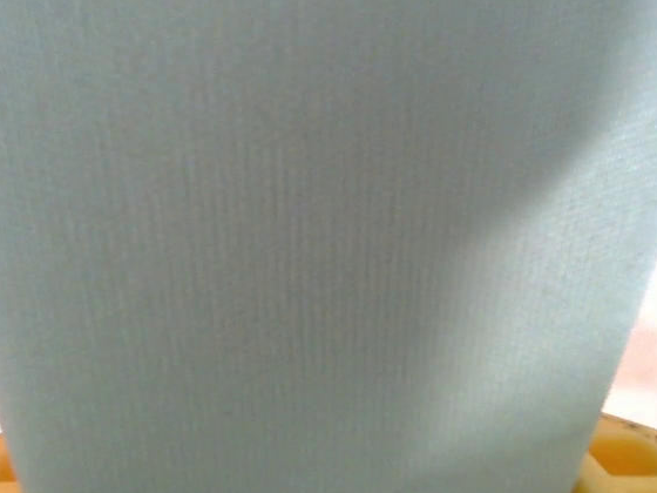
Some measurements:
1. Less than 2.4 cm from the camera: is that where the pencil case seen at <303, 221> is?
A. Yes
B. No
B
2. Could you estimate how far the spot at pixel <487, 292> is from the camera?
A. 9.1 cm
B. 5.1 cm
B
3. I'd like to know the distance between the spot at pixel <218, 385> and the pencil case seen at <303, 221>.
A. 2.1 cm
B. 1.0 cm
A
